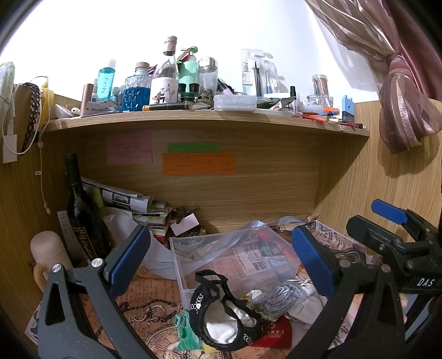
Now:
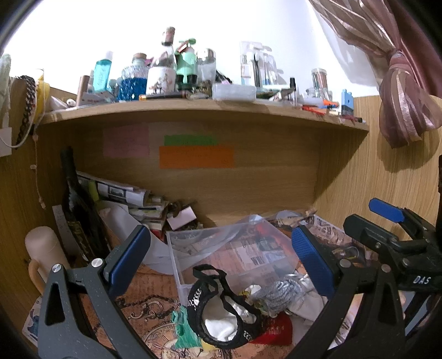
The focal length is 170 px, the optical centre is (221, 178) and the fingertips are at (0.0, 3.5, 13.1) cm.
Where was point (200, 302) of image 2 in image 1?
[202, 306]
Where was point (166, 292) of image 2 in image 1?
[170, 296]
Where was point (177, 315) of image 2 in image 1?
[179, 318]
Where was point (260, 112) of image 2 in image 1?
[261, 121]
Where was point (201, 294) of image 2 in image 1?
[203, 298]
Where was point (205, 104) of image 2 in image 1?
[207, 114]
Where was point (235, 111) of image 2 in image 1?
[236, 121]
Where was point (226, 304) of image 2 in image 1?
[227, 308]
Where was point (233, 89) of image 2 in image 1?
[234, 99]
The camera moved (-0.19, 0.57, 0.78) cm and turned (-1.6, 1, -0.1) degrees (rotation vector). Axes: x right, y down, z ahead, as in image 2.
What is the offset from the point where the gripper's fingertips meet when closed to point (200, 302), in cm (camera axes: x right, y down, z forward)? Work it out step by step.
In image 1: (202, 306)
Lens distortion: too large to triangulate
Estimated depth ≈ 16.0 cm
Right of the camera ≈ -2.4 cm
Down from the camera ≈ 14.6 cm
Offset = (right, down, depth) − fingertips = (-2.4, 14.6, 16.0) − (0.0, 3.5, 13.1) = (-2.4, 11.1, 2.9) cm
Between the fingers? no
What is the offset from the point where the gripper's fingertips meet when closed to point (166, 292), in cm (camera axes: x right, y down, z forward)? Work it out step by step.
In image 1: (170, 296)
Lens distortion: too large to triangulate
Estimated depth ≈ 26.9 cm
Right of the camera ≈ -10.7 cm
Down from the camera ≈ 22.5 cm
Offset = (right, down, depth) − fingertips = (-10.7, 22.5, 26.9) − (0.0, 3.5, 13.1) = (-10.7, 19.0, 13.8) cm
Between the fingers? no
